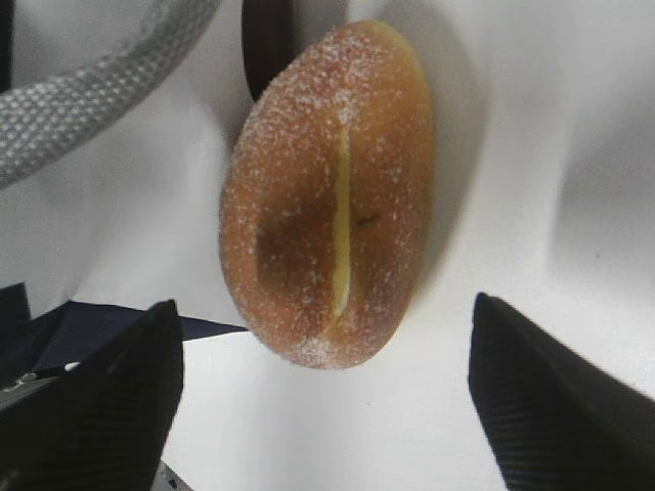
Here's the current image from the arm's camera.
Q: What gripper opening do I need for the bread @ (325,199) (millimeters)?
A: Roughly 63 mm.
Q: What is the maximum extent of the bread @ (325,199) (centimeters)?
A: Looks like 10.6 cm.
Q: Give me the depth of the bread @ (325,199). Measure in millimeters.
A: The camera is 140 mm from the bread @ (325,199).
